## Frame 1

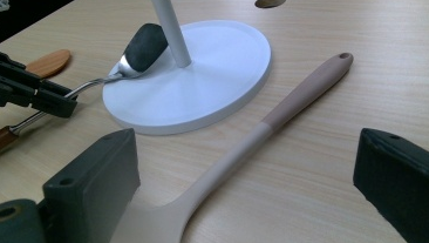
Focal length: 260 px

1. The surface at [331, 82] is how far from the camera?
235 millimeters
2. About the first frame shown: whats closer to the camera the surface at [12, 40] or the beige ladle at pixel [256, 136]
The beige ladle at pixel [256, 136]
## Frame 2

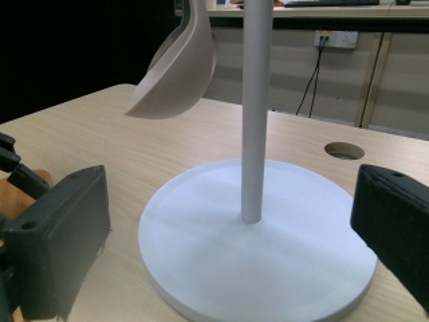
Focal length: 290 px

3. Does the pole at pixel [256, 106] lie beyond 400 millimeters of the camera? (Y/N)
N
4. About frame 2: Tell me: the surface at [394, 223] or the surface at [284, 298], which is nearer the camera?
The surface at [394, 223]
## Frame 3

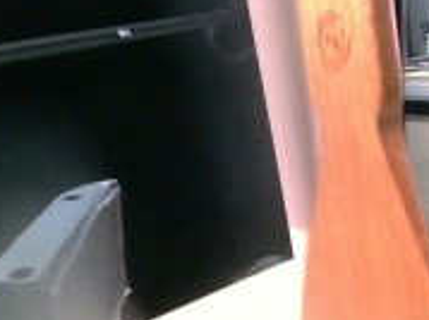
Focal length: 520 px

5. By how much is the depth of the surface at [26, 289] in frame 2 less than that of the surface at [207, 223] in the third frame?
1598 millimeters
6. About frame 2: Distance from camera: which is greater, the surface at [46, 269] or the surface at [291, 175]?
The surface at [291, 175]
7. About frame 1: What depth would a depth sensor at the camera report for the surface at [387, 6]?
317 millimeters
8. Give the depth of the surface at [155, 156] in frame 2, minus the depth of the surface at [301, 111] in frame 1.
169 millimeters
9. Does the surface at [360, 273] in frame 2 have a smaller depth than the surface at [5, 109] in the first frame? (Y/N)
Y
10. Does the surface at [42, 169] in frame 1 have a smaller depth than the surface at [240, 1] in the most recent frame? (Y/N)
Y
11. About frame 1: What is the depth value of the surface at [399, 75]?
231 millimeters
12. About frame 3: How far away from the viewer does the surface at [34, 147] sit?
1340 millimeters
